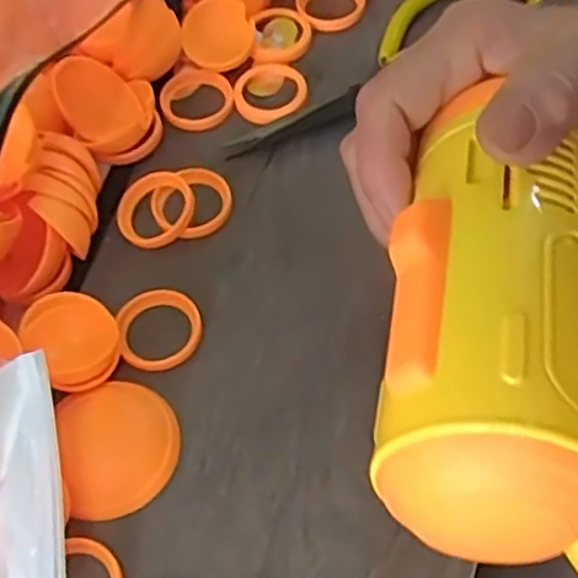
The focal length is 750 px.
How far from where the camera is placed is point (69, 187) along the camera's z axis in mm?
314

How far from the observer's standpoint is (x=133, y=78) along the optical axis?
364 mm

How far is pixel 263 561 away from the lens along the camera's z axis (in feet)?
0.829

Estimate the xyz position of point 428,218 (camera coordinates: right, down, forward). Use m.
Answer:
(0.037, -0.018, 0.201)

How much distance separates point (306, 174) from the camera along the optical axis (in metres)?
0.346

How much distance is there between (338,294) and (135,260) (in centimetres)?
8.8

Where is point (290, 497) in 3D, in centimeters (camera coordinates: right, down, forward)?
(0.1, 7.5, 26.5)

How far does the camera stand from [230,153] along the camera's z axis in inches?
13.89

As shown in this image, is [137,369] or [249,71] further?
[249,71]

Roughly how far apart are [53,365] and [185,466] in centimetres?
6.4

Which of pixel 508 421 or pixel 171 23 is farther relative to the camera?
pixel 171 23

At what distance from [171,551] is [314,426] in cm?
7.0

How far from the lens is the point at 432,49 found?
238mm

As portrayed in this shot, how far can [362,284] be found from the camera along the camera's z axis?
31.1 cm

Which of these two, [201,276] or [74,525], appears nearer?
[74,525]

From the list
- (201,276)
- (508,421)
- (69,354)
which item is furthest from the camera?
(201,276)

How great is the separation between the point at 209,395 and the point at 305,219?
0.294 feet

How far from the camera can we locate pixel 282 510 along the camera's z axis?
0.860 feet

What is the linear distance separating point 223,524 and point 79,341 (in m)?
0.092

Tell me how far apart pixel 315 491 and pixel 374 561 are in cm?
3.3

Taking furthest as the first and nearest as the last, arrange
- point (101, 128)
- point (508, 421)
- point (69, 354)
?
point (101, 128) → point (69, 354) → point (508, 421)

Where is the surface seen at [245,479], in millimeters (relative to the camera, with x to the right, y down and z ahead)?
(-16, 70, 271)

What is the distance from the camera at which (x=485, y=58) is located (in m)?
0.235
